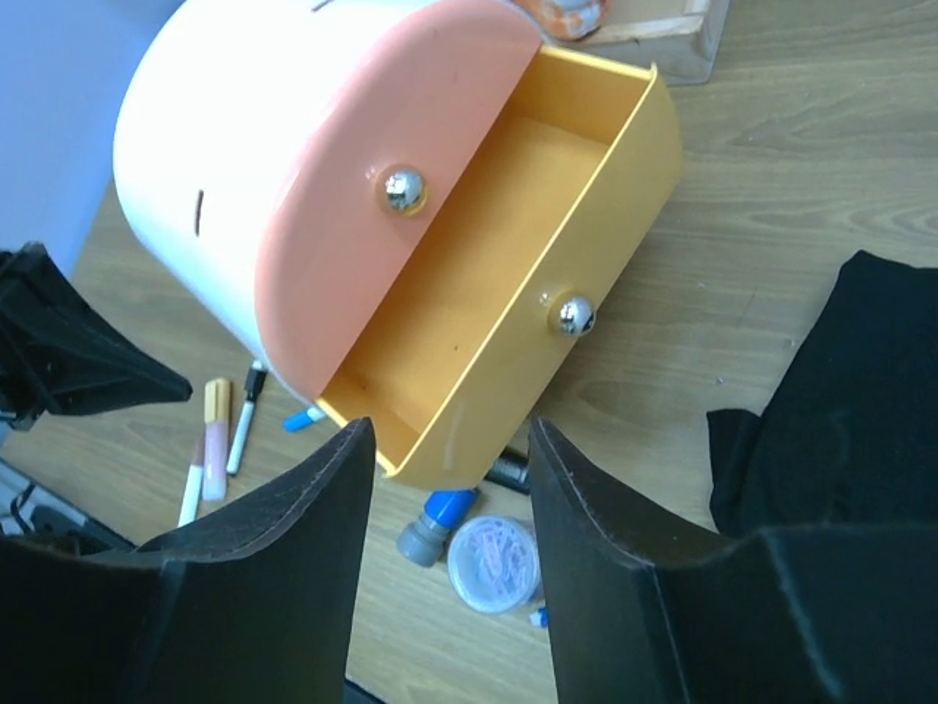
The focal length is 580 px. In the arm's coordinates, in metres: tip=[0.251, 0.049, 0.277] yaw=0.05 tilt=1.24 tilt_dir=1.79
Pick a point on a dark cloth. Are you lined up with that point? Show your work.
Dark cloth: at (842, 448)
Going straight down, the gripper lands at: (646, 500)
Gap right in the image ≈ 0.112 m
Gap up in the image ≈ 0.020 m
Image right, in the arm's axes = (cos(yaw), sin(yaw)) = (cos(0.05), sin(0.05)) = (0.999, 0.050)
Image up, in the arm's axes = (-sin(yaw), cos(yaw)) = (-0.050, 0.999)
Move = gap right × image right + gap up × image up = 0.112 × (0.999, 0.050) + 0.020 × (-0.050, 0.999) = (0.111, 0.026) m
Target = tip + move = (0.251, 0.049) + (0.111, 0.026) = (0.362, 0.075) m
Distance to move = √(0.111² + 0.026²) = 0.114 m
Lined up (within 0.02 m)? 0.114 ≥ 0.02, so no
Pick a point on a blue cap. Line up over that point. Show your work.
Blue cap: at (447, 506)
Going straight down, the gripper lands at: (646, 500)
Gap right in the image ≈ -0.133 m
Gap up in the image ≈ 0.001 m
Image right, in the arm's axes = (cos(yaw), sin(yaw)) = (cos(0.05), sin(0.05)) = (0.999, 0.050)
Image up, in the arm's axes = (-sin(yaw), cos(yaw)) = (-0.050, 0.999)
Move = gap right × image right + gap up × image up = -0.133 × (0.999, 0.050) + 0.001 × (-0.050, 0.999) = (-0.133, -0.006) m
Target = tip + move = (0.251, 0.049) + (-0.133, -0.006) = (0.118, 0.043) m
Distance to move = √((-0.133)² + (-0.006)²) = 0.133 m
Lined up before moving (within 0.02 m)? 0.133 ≥ 0.02, so no
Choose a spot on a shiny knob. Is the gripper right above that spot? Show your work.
Shiny knob: at (575, 311)
Going straight down, the gripper lands at: (646, 500)
Gap right in the image ≈ 0.002 m
Gap up in the image ≈ 0.078 m
Image right, in the arm's axes = (cos(yaw), sin(yaw)) = (cos(0.05), sin(0.05)) = (0.999, 0.050)
Image up, in the arm's axes = (-sin(yaw), cos(yaw)) = (-0.050, 0.999)
Move = gap right × image right + gap up × image up = 0.002 × (0.999, 0.050) + 0.078 × (-0.050, 0.999) = (-0.002, 0.078) m
Target = tip + move = (0.251, 0.049) + (-0.002, 0.078) = (0.249, 0.127) m
Distance to move = √((-0.002)² + 0.078²) = 0.078 m
Lined up (within 0.02 m)? 0.078 ≥ 0.02, so no
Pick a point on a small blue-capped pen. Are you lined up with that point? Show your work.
Small blue-capped pen: at (304, 418)
Going straight down, the gripper lands at: (646, 500)
Gap right in the image ≈ -0.287 m
Gap up in the image ≈ 0.083 m
Image right, in the arm's axes = (cos(yaw), sin(yaw)) = (cos(0.05), sin(0.05)) = (0.999, 0.050)
Image up, in the arm's axes = (-sin(yaw), cos(yaw)) = (-0.050, 0.999)
Move = gap right × image right + gap up × image up = -0.287 × (0.999, 0.050) + 0.083 × (-0.050, 0.999) = (-0.291, 0.069) m
Target = tip + move = (0.251, 0.049) + (-0.291, 0.069) = (-0.040, 0.118) m
Distance to move = √((-0.291)² + 0.069²) = 0.299 m
Lined up (within 0.02 m)? 0.299 ≥ 0.02, so no
